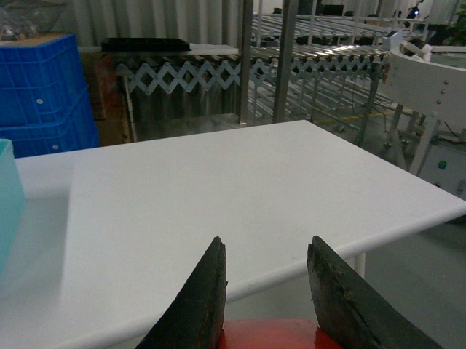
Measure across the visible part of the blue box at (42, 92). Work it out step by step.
Actual span ~ 15.8 cm
Opposite edges: (39, 44), (44, 122)
Span in the image = sqrt((44 - 39)**2 + (122 - 44)**2) = 78 px
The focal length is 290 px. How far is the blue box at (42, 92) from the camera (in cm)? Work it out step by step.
Distance = focal length * actual span / span in the image = 290 * 15.8 / 78 = 58.7 cm
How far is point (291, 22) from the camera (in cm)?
107.3
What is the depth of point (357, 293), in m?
0.070
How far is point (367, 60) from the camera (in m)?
2.167
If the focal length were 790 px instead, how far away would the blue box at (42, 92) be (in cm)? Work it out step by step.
Distance = focal length * actual span / span in the image = 790 * 15.8 / 78 = 160.0 cm
